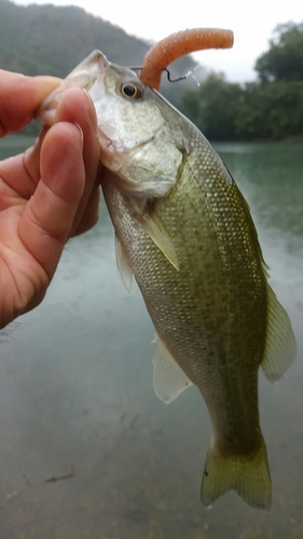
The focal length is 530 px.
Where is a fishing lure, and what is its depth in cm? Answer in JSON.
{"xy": [180, 50], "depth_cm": 25.0}
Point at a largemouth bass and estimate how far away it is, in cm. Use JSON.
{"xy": [191, 267], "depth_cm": 25.4}
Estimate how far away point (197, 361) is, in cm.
27.4
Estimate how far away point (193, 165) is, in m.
0.252
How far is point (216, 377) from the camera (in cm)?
28.0
